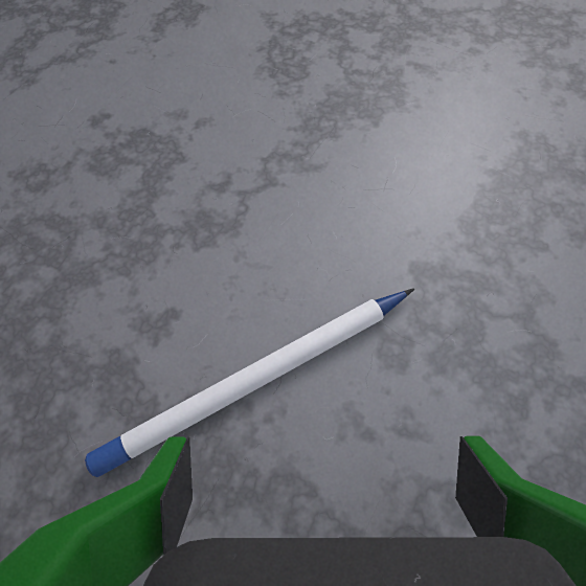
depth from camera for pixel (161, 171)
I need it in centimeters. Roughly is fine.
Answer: 23 centimeters
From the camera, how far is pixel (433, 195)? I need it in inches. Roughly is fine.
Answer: 9 inches
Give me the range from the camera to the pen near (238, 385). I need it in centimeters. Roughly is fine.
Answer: 17 centimeters
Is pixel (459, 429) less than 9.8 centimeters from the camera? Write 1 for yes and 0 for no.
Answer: 0
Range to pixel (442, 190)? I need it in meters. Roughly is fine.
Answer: 0.22 meters
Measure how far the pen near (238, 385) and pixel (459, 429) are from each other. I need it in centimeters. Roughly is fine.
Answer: 8 centimeters
